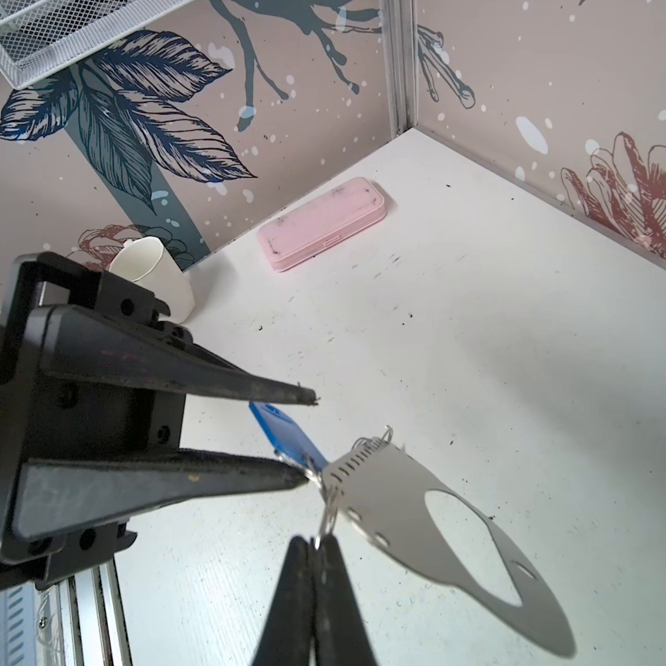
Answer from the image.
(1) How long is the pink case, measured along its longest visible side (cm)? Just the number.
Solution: 20.4
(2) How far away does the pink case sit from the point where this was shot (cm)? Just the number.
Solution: 60.9
